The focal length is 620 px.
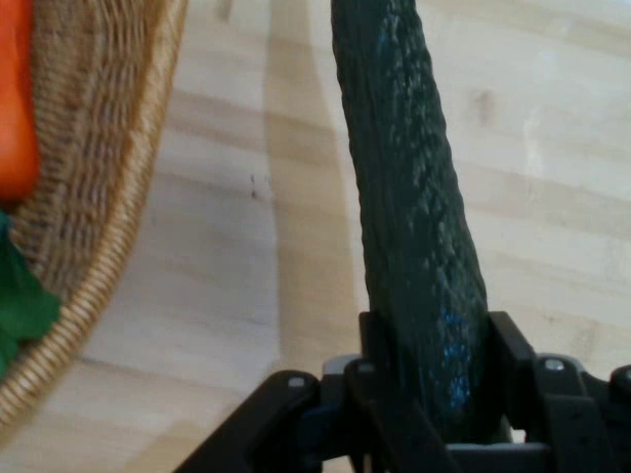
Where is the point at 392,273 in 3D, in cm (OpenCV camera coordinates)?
(2.1, 1.0, 16.6)

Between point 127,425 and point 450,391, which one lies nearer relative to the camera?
point 450,391

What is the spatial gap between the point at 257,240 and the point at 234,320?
1.55 inches

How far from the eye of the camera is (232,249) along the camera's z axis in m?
0.28

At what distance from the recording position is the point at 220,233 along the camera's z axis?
28.4 cm

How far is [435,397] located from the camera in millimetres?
149

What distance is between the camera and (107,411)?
25.0cm

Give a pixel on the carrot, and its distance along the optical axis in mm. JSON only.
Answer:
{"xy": [11, 97], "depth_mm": 260}

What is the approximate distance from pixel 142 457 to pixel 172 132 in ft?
0.48

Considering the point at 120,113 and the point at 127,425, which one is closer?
the point at 127,425

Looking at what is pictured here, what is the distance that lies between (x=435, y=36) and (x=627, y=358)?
0.19m

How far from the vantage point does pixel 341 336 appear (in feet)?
0.90

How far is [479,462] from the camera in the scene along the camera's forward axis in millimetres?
106

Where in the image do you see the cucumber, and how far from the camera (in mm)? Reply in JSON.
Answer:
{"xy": [409, 200], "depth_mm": 171}

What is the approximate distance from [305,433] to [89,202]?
185 millimetres

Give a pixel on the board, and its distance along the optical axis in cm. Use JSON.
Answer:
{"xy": [546, 178], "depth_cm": 32.0}

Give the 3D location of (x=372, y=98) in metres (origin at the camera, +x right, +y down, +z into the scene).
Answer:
(0.017, -0.041, 0.186)

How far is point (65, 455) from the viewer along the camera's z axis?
24.2cm

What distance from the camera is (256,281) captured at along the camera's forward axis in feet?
0.91

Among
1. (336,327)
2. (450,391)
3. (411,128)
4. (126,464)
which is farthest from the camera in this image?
(336,327)
